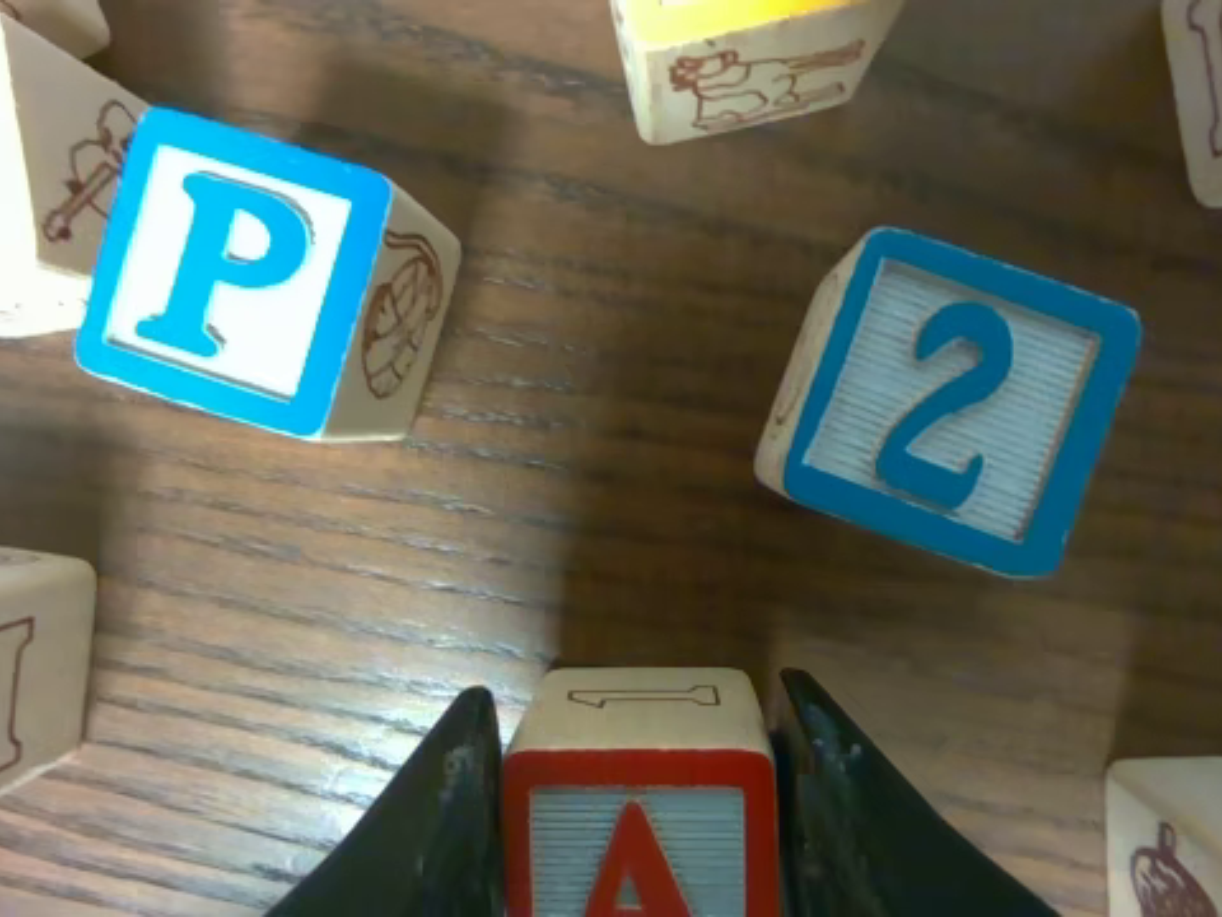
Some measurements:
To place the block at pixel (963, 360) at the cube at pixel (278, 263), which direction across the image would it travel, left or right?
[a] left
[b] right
[a]
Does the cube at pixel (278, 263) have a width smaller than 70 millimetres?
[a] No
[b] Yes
[b]
